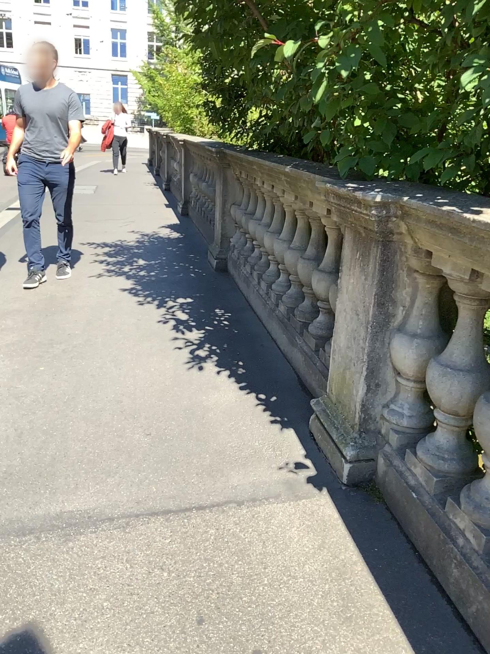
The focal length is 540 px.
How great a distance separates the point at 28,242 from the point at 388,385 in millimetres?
3341

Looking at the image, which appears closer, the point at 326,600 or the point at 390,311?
the point at 326,600

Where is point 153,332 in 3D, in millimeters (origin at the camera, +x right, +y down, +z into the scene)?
(-586, 44, 3439)

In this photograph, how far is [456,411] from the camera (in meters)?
1.65

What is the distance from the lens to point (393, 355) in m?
1.93

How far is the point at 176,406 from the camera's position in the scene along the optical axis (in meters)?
2.57

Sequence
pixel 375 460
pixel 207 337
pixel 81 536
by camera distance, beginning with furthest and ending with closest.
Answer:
pixel 207 337
pixel 375 460
pixel 81 536

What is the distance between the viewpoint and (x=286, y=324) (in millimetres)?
3133

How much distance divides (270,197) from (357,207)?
5.78 ft

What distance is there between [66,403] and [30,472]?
53 centimetres

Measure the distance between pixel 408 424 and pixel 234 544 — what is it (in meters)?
0.72

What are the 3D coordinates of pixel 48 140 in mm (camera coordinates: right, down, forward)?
(-1493, -1393, 4117)

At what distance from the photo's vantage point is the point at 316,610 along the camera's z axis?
1.51 m

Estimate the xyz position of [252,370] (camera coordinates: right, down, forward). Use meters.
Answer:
(0.04, 0.25, 2.96)

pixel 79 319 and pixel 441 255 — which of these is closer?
pixel 441 255

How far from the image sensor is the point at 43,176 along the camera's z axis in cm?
416

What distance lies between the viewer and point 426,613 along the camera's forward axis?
150 centimetres

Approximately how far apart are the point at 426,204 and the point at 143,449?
1.43 m

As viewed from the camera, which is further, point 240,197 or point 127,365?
point 240,197

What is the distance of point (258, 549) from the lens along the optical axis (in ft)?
5.64

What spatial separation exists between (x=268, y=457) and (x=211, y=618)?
779 mm

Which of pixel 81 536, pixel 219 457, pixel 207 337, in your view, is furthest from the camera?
pixel 207 337

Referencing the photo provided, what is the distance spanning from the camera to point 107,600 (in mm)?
1532
